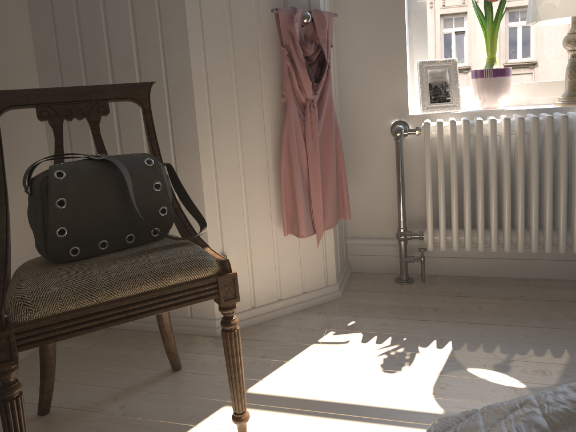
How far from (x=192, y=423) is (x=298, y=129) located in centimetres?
97

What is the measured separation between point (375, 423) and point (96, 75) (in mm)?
1392

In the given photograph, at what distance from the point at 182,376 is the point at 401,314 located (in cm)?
80

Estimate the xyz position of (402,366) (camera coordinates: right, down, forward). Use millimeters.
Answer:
(342, 444, 1555)

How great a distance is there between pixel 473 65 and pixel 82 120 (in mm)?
1648

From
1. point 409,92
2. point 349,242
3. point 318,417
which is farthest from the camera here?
point 349,242

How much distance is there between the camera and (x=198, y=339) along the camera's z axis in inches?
71.0

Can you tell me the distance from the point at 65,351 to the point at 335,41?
5.13 ft

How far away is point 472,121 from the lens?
1921 mm

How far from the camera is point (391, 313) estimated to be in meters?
1.90

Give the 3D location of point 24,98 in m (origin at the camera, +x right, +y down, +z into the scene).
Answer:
(-0.71, -0.32, 1.34)

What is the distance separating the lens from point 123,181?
1.19m

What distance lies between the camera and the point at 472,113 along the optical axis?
79.1 inches

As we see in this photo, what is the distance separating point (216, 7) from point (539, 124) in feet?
4.01

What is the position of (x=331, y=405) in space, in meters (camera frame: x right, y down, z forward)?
(0.12, 0.50, 1.40)

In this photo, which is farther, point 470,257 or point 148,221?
point 470,257

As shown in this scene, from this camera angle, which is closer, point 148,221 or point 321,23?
point 148,221

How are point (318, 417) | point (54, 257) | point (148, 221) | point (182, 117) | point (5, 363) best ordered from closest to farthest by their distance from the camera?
point (5, 363), point (54, 257), point (148, 221), point (318, 417), point (182, 117)

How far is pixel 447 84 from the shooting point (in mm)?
2078

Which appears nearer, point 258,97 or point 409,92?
point 258,97

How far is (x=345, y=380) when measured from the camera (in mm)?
1506

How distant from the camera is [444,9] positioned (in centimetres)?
216

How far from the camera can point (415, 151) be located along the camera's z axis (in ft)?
6.92
